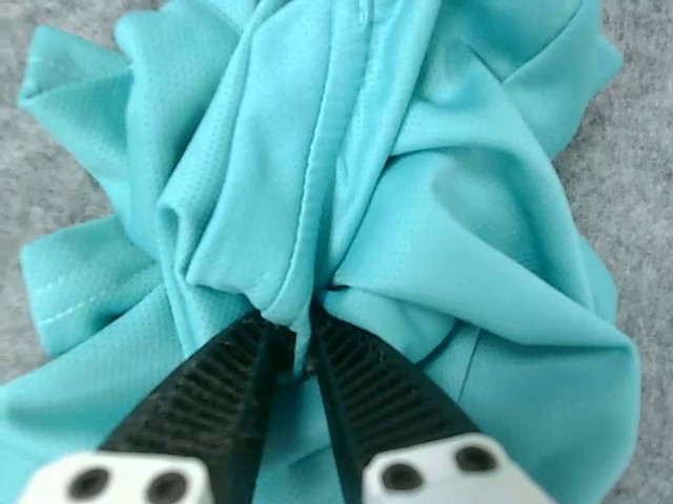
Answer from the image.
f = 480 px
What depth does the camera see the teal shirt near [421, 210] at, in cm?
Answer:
Its depth is about 10.8 cm.
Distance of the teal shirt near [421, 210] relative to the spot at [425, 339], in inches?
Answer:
It comes to 1.3 in.
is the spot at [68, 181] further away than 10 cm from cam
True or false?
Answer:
True.
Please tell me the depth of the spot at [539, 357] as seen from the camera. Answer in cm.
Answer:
Depth: 11.8 cm.
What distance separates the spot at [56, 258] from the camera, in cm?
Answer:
About 11.1 cm.
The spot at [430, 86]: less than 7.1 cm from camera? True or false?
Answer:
False.
